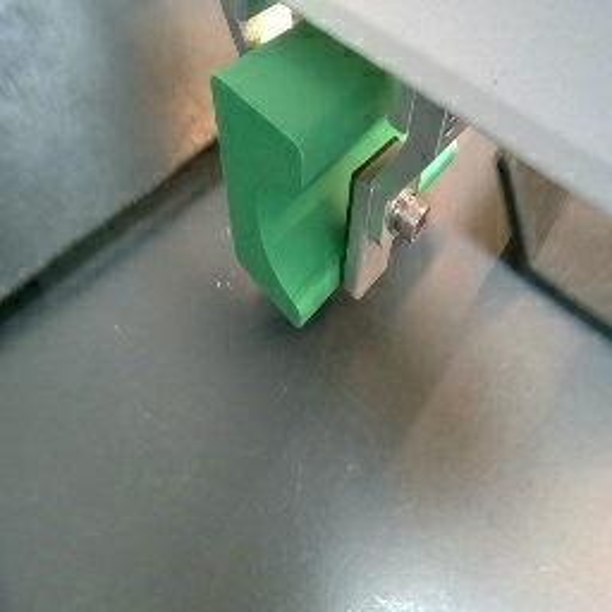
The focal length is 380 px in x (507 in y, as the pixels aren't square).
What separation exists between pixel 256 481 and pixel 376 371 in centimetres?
5.5

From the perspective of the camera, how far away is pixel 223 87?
102 mm

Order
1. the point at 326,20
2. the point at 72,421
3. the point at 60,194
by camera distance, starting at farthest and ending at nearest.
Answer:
1. the point at 60,194
2. the point at 72,421
3. the point at 326,20

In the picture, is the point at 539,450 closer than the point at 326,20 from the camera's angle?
No

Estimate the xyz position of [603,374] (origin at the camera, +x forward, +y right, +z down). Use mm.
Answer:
(146, 120, 19)

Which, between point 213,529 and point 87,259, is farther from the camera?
point 87,259

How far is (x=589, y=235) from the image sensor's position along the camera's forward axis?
172mm

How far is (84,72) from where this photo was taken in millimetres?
164

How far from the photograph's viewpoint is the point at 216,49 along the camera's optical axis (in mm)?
197

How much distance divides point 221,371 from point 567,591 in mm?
124

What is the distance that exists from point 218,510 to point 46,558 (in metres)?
0.052

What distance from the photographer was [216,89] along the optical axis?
104 mm

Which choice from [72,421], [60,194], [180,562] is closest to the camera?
[180,562]

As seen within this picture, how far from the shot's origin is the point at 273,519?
0.120m

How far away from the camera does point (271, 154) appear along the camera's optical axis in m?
0.099

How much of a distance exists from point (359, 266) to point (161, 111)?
0.389 feet

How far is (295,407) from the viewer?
0.138 metres

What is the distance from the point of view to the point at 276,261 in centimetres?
12.8

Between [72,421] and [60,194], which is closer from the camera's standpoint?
[72,421]

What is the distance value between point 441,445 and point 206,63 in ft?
0.577

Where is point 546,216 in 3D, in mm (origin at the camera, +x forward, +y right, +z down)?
(170, 114, -32)

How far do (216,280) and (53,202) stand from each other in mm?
72

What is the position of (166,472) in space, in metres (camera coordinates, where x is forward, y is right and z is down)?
(0.126, -0.045, 0.042)
